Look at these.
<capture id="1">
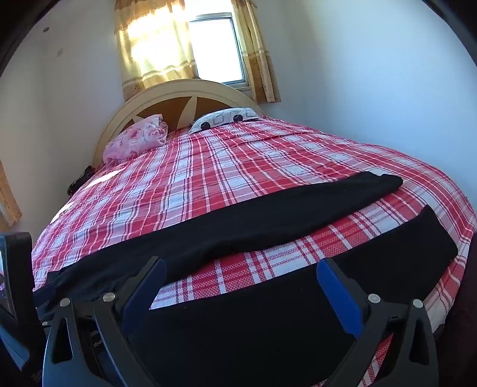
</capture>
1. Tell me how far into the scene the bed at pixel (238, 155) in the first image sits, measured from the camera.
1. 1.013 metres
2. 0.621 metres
2. 0.621 metres
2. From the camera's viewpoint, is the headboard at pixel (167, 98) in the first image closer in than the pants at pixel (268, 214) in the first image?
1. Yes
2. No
2. No
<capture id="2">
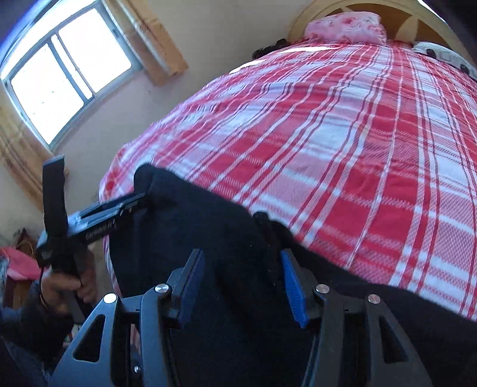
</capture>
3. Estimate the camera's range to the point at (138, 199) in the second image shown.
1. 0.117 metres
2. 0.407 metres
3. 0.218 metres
3. 0.218 metres
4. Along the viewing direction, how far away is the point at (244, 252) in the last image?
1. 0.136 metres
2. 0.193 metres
1. 0.136 metres
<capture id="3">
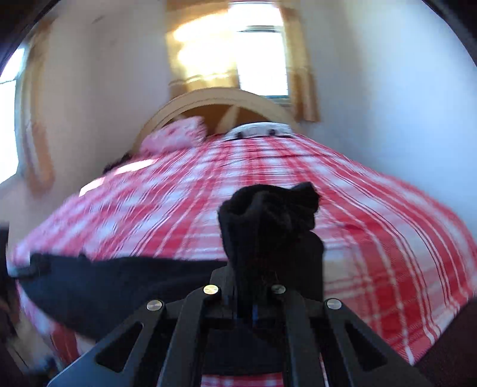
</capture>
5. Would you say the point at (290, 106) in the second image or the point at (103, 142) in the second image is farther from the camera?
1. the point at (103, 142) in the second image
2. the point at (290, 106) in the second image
1. the point at (103, 142) in the second image
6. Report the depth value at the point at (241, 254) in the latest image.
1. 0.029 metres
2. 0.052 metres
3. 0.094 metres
3. 0.094 metres
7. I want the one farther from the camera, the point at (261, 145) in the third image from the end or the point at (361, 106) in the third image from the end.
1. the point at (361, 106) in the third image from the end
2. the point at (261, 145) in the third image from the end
1. the point at (361, 106) in the third image from the end
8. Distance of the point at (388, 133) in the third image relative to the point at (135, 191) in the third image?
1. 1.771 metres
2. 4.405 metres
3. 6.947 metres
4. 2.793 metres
1. 1.771 metres
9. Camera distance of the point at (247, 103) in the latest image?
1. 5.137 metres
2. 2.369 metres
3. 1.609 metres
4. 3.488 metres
3. 1.609 metres
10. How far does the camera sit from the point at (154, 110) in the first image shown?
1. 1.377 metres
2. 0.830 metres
1. 1.377 metres
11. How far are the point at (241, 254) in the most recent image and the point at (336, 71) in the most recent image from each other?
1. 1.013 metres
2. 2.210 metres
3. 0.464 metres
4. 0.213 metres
2. 2.210 metres
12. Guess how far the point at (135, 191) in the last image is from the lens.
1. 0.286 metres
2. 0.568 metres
2. 0.568 metres
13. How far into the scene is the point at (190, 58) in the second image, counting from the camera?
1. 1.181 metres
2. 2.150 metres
1. 1.181 metres
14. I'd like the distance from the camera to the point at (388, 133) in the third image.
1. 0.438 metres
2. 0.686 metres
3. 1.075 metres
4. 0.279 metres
3. 1.075 metres
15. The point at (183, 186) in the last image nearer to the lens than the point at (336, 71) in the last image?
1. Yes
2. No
1. Yes
